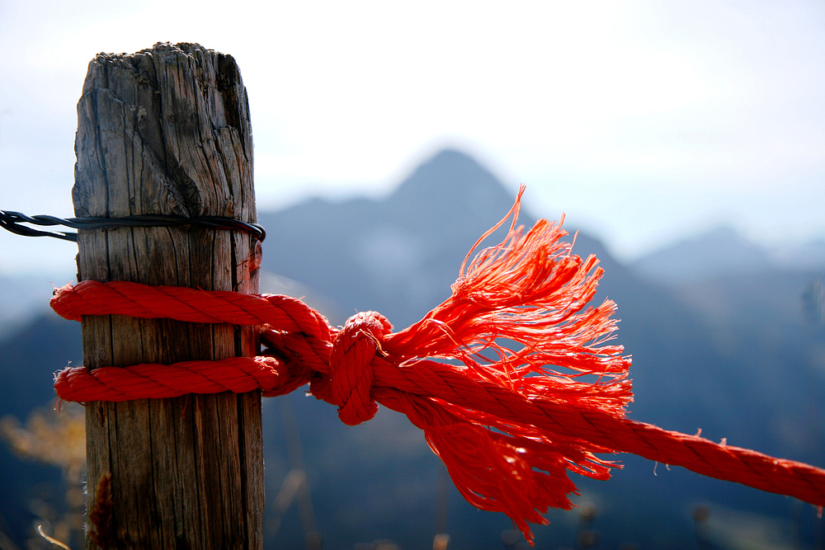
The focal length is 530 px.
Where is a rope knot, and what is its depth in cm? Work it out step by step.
Location: (356, 365)
Edge pixels: (347, 425), (365, 312)
Apparent size = sqrt((365 - 347)**2 + (425 - 312)**2) = 114 px
Physical size ~ 5.2 cm
Distance = focal length * physical size / apparent size = 530 * 5.2 / 114 = 24.2 cm
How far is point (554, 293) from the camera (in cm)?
25.0
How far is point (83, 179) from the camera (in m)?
0.22
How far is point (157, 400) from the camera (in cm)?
21.5
